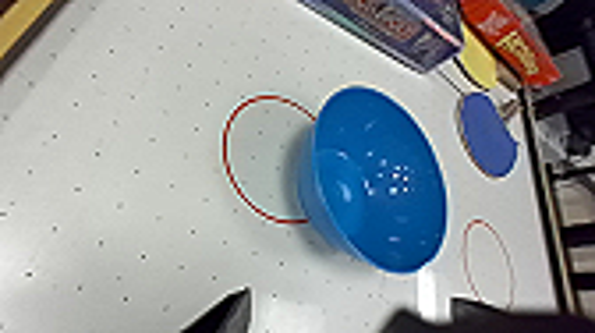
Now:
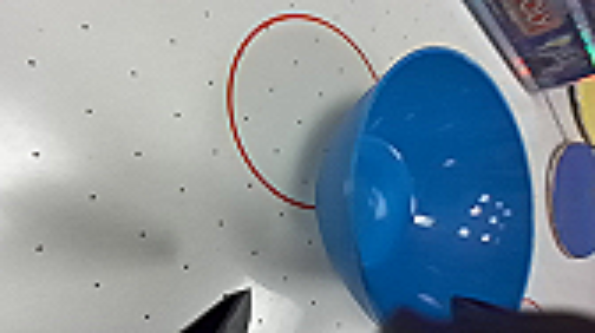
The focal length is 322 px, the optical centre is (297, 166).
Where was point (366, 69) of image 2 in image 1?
[304, 115]
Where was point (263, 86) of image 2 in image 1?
[247, 157]
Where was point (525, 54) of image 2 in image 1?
[407, 52]
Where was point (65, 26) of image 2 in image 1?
[127, 176]
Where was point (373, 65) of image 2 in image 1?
[308, 109]
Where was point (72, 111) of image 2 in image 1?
[151, 224]
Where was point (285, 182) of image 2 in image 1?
[282, 212]
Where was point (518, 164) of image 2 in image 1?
[421, 142]
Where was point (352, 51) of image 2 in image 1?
[291, 108]
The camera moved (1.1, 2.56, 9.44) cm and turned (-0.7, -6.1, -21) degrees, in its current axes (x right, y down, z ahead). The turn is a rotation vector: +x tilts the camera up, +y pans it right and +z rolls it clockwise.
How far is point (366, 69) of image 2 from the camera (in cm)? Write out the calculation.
In image 1: (304, 115)
Lens distortion: small
With the camera's turn undone = (304, 115) rotated by (0.7, 6.1, 21) degrees = (357, 123)
Shift in y = 123 - 69 = 54 px
Pixels from centre = 123 - 166 = -43 px
Depth = (focal length * move down - pixels from centre * move ahead) / shift = (322 * 2.56 - (-43) * 9.44) / 54 = (824.32 - (-405.92)) / 54 = 1230.24 / 54 = 22.8 cm
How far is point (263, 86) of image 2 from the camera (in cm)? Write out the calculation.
In image 1: (247, 157)
Lens distortion: small
With the camera's turn undone = (247, 157) rotated by (0.7, 6.1, 21) degrees = (288, 142)
Shift in y = 142 - 86 = 56 px
Pixels from centre = 142 - 166 = -24 px
Depth = (focal length * move down - pixels from centre * move ahead) / shift = (322 * 2.56 - (-24) * 9.44) / 56 = (824.32 - (-226.56)) / 56 = 1050.88 / 56 = 18.8 cm
